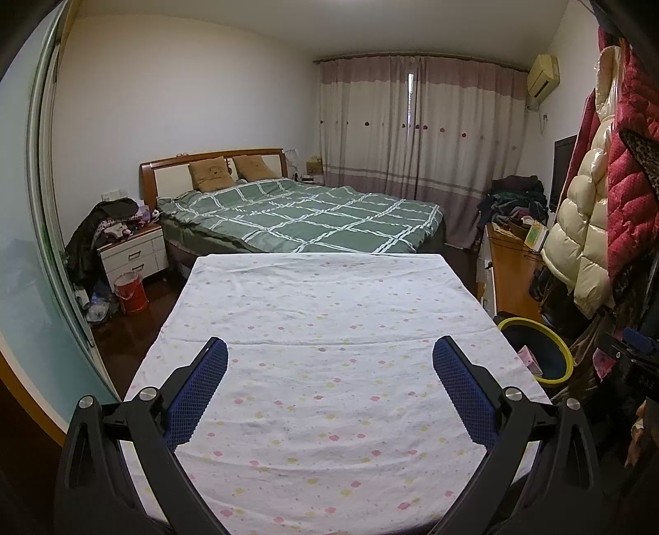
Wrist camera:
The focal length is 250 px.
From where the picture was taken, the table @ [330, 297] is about 0.5 metres away.
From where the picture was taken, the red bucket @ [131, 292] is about 1.4 metres away.
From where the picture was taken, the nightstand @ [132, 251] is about 1.5 metres away.
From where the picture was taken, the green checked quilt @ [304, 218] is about 1.6 metres away.
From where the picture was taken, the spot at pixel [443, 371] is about 0.1 metres away.
